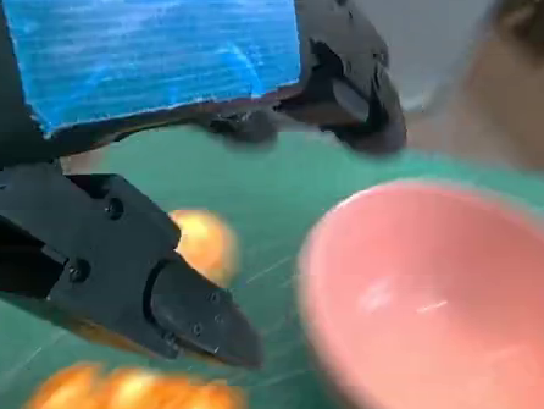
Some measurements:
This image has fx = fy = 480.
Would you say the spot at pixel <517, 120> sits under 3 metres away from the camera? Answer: Yes.
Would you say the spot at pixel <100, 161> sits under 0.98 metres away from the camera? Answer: Yes.
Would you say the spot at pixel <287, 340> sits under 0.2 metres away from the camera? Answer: No.
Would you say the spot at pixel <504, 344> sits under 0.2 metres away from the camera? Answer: No.
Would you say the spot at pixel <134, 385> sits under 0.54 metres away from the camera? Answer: Yes.
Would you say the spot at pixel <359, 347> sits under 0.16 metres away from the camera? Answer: No.
